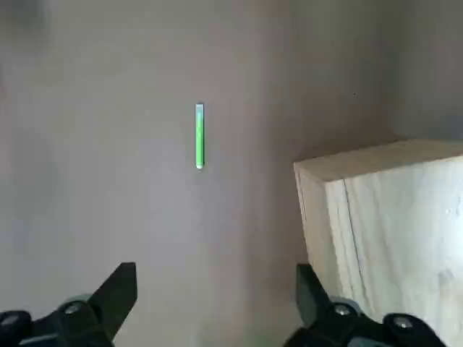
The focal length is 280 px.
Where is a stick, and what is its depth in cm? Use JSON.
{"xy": [200, 136], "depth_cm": 58.9}
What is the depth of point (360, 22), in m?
0.55
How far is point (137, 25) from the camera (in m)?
0.55
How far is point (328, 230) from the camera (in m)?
0.43
